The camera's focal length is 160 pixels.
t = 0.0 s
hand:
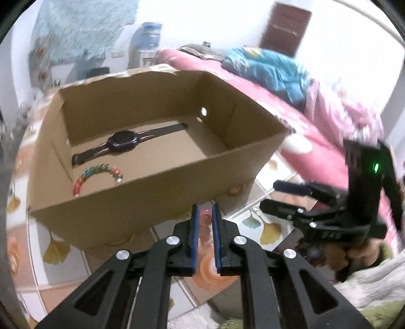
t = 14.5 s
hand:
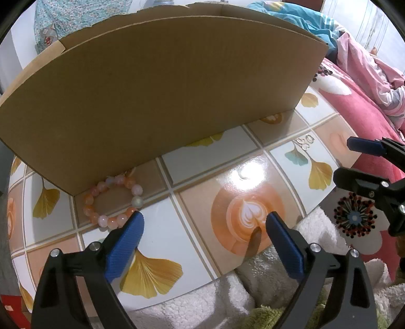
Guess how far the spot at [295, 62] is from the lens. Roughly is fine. 11cm
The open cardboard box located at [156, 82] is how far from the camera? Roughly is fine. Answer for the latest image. 8cm
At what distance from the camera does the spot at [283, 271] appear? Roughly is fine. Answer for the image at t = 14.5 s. 10cm
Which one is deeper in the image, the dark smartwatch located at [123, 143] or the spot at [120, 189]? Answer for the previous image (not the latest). the dark smartwatch located at [123, 143]
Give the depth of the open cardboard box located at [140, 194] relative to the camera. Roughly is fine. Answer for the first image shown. 11cm
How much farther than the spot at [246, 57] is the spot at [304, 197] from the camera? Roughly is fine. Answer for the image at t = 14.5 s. 5cm
